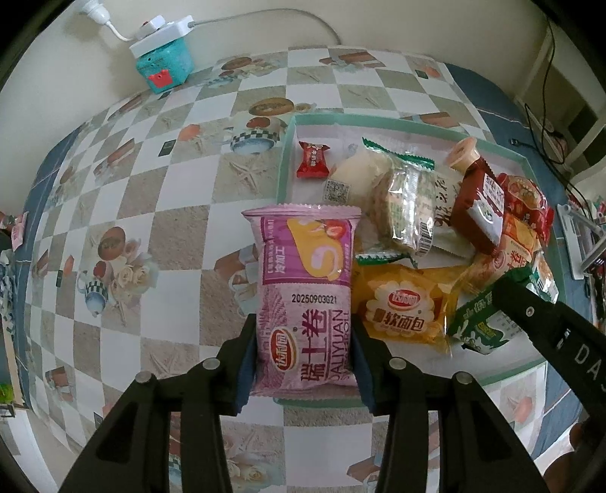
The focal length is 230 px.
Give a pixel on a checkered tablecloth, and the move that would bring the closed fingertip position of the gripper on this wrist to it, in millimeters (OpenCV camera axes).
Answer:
(151,212), offset (-154, -84, 69)

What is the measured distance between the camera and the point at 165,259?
18.4 centimetres

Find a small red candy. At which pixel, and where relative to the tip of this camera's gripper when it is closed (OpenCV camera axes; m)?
(313, 159), offset (0.009, -0.120, 0.053)

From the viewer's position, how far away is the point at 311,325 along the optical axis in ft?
0.30

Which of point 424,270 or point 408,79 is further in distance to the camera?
point 408,79

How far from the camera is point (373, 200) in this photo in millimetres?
126

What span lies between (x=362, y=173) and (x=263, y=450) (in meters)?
0.22

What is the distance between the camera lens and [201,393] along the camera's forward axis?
61mm

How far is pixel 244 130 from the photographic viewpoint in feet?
0.72

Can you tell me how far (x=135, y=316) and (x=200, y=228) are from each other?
105 mm

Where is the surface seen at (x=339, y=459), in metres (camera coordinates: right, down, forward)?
(0.029, 0.152, 0.128)

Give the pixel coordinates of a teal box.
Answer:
(164, 64)

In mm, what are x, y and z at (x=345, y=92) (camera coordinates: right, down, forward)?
(54, -209, 231)

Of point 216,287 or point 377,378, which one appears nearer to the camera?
point 377,378

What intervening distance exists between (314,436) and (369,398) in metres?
0.11

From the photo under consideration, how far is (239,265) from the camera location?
0.585 ft

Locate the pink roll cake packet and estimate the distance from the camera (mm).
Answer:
(305,299), 94 mm

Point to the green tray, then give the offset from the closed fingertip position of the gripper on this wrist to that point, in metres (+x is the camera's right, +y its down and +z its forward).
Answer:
(286, 166), offset (-0.012, -0.110, 0.046)

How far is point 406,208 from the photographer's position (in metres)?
0.12

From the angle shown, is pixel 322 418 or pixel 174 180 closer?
pixel 322 418

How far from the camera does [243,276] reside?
175mm

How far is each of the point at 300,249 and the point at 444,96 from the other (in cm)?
34.2
